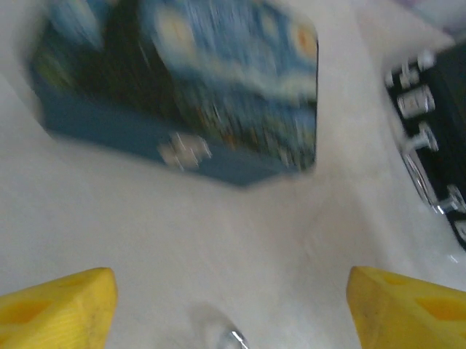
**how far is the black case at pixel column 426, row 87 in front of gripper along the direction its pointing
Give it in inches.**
Approximately 12.2 inches.

